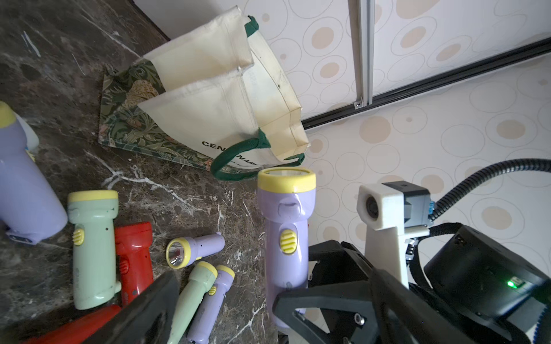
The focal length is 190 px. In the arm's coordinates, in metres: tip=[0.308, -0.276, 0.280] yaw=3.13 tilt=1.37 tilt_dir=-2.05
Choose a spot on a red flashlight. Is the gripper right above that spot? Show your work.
Red flashlight: at (133, 235)
Where the gripper would land: (21, 296)
Offset right in the image: about 0.056 m
Offset up in the image: about 0.065 m
Image right, in the arm's axes = (cos(yaw), sin(yaw)) = (cos(3.13), sin(3.13)) = (-1.000, 0.012)
Image up, in the arm's axes = (-sin(yaw), cos(yaw)) = (-0.012, -1.000)
Move = offset right * image right + offset up * image up = 0.056 * (-1.000, 0.012) + 0.065 * (-0.012, -1.000) = (-0.057, -0.064) m
Target = tip + move = (0.308, -0.276) + (-0.057, -0.064) = (0.251, -0.340) m
Distance to move = sqrt((-0.057)^2 + (-0.064)^2) = 0.086 m
Lined up (within 0.02 m)? 0.086 >= 0.02, so no
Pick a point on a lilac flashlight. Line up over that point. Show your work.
Lilac flashlight: at (285, 195)
Where the gripper would land: (21, 296)
Offset right in the image: about 0.011 m
Offset up in the image: about 0.049 m
Image right, in the arm's axes = (cos(yaw), sin(yaw)) = (cos(3.13), sin(3.13)) = (-1.000, 0.012)
Image up, in the arm's axes = (-sin(yaw), cos(yaw)) = (-0.012, -1.000)
Move = offset right * image right + offset up * image up = 0.011 * (-1.000, 0.012) + 0.049 * (-0.012, -1.000) = (-0.012, -0.049) m
Target = tip + move = (0.308, -0.276) + (-0.012, -0.049) = (0.296, -0.325) m
Distance to move = sqrt((-0.012)^2 + (-0.049)^2) = 0.050 m
Lined up to begin with (within 0.02 m)? 0.050 >= 0.02, so no
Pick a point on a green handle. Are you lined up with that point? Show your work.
Green handle: at (257, 142)
Where the gripper would land: (21, 296)
Offset right in the image: about 0.058 m
Offset up in the image: about 0.152 m
Image right, in the arm's axes = (cos(yaw), sin(yaw)) = (cos(3.13), sin(3.13)) = (-1.000, 0.012)
Image up, in the arm's axes = (-sin(yaw), cos(yaw)) = (-0.012, -1.000)
Move = offset right * image right + offset up * image up = 0.058 * (-1.000, 0.012) + 0.152 * (-0.012, -1.000) = (-0.060, -0.151) m
Target = tip + move = (0.308, -0.276) + (-0.060, -0.151) = (0.248, -0.427) m
Distance to move = sqrt((-0.060)^2 + (-0.151)^2) = 0.162 m
Lined up (within 0.02 m)? 0.162 >= 0.02, so no
